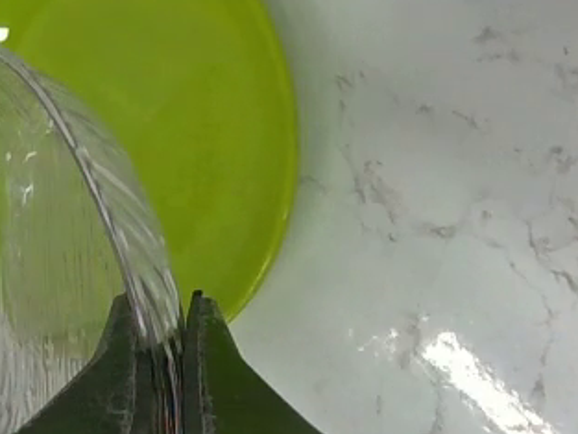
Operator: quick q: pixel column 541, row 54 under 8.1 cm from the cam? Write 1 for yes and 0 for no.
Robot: 0
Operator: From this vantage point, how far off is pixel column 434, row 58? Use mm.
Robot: ~193 mm
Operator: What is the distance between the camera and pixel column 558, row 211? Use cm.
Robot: ~18.7 cm
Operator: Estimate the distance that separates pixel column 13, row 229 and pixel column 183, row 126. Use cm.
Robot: ~6.0 cm
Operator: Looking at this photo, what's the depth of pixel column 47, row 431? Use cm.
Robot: ~7.9 cm
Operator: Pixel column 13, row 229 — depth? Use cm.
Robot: ~20.2 cm
